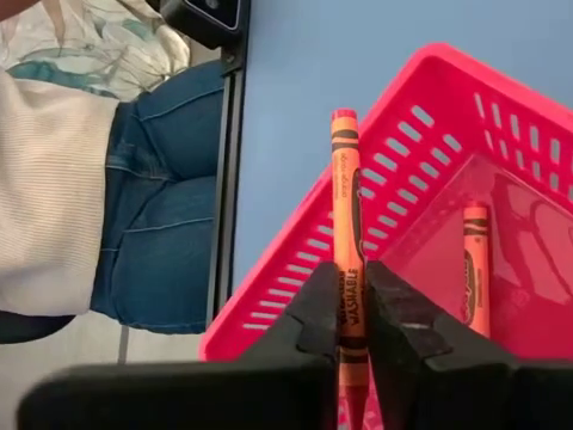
- the red basket @ <560, 155> depth (from camera): 4.1 in
- sensor-to-orange-red crayon @ <347, 203> distance: 4.0 in
- depth diff point <190, 323> - point <314, 256>: 13.6 in
- point <267, 133> distance to camera: 10.0 in
- distance camera to point <379, 330>: 3.3 in
